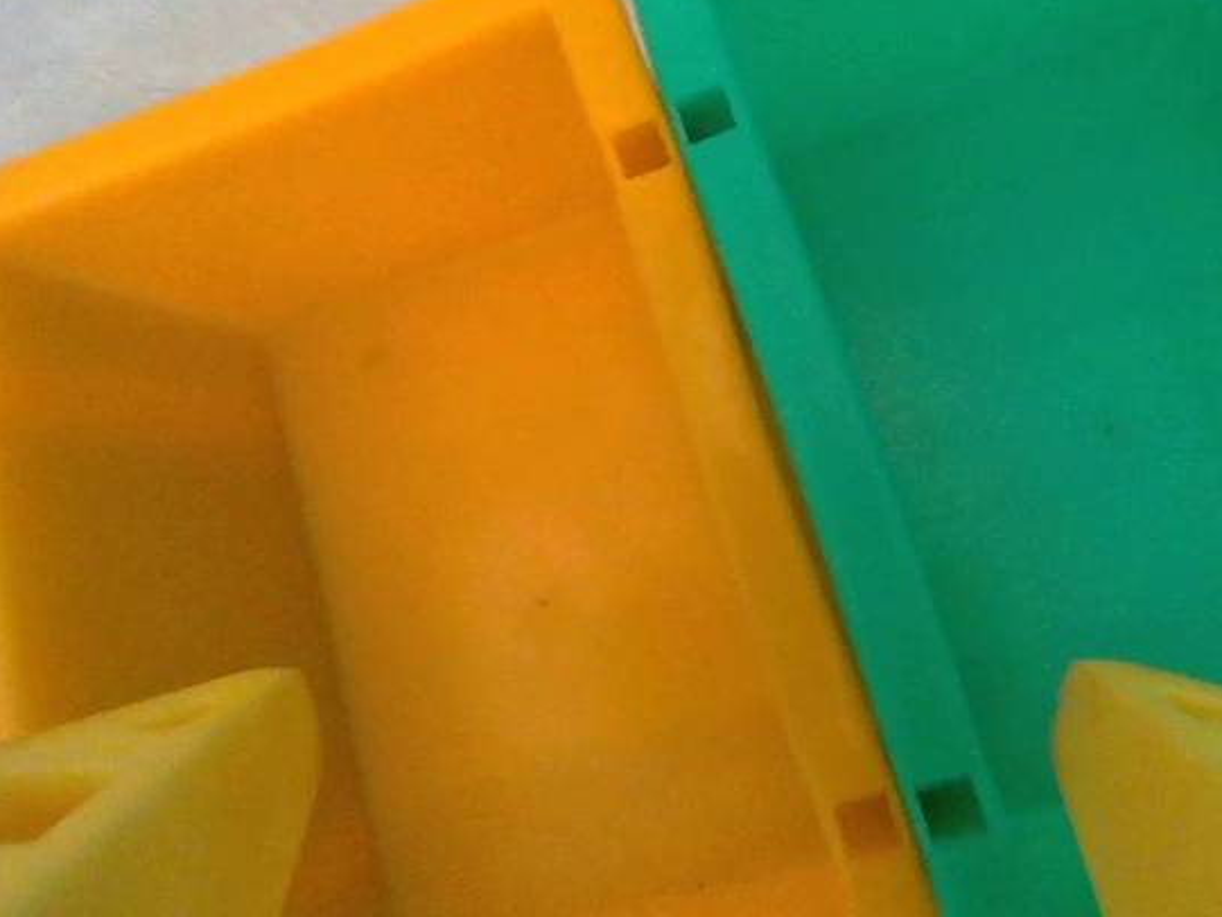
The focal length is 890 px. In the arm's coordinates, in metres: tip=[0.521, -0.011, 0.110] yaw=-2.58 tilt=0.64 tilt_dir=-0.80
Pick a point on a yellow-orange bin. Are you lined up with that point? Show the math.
Yellow-orange bin: pixel (355, 376)
Where the gripper would land if lowered vertically: (750, 620)
Offset right in the image: about -0.090 m
Offset up in the image: about 0.054 m
Image right, in the arm's axes = (cos(yaw), sin(yaw)) = (cos(-2.58), sin(-2.58)) = (-0.846, -0.533)
Image up, in the arm's axes = (-sin(yaw), cos(yaw)) = (0.533, -0.846)
Move = offset right * image right + offset up * image up = -0.090 * (-0.846, -0.533) + 0.054 * (0.533, -0.846) = (0.105, 0.002) m
Goal = tip + move = (0.521, -0.011) + (0.105, 0.002) = (0.626, -0.009) m
Distance to move = sqrt(0.105^2 + 0.002^2) = 0.105 m
Lined up (within 0.02 m)? 0.105 >= 0.02, so no
